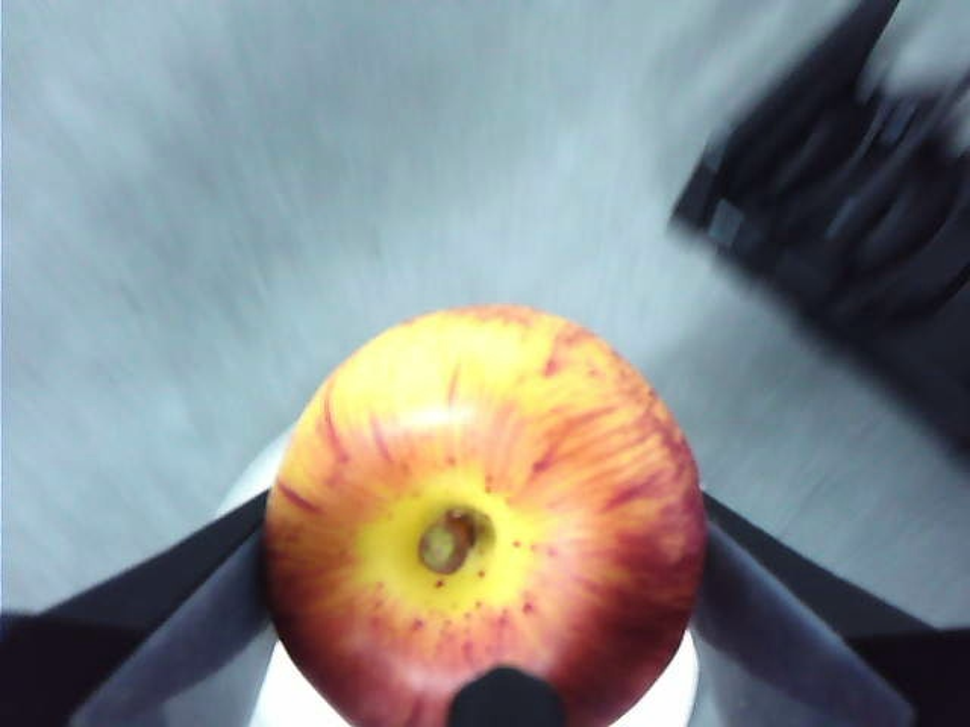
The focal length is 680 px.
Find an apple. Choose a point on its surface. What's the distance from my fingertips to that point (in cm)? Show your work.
Where the fingertips would meet: pixel (496, 492), depth ≈ 13.4 cm
Apple: pixel (487, 506), depth ≈ 10.7 cm
Ahead = object depth − fingertip depth = 10.7 − 13.4 = -2.7 cm
Right of the fingertips ≈ -0.1 cm
Down from the fingertips ≈ -0.3 cm
Distance = √(ahead² + right² + down²) = √((-2.7)² + (-0.1)² + (-0.3)²) = 2.7 cm
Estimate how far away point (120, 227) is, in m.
0.339
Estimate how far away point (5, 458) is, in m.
0.321
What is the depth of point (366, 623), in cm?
11.0
